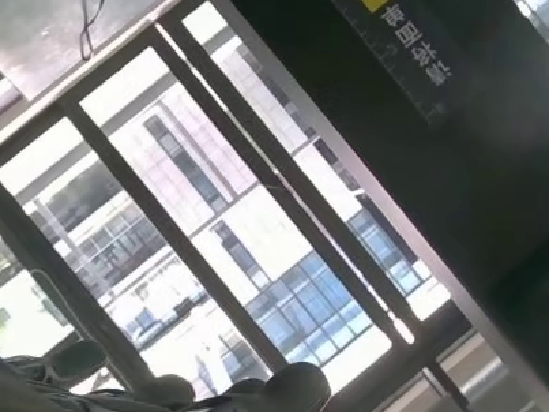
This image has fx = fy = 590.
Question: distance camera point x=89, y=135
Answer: about 3081mm

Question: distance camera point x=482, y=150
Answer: about 422mm

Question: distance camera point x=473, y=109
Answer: about 423mm

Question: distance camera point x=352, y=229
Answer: about 3187mm

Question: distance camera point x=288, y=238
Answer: about 3173mm

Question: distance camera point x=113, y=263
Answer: about 3069mm

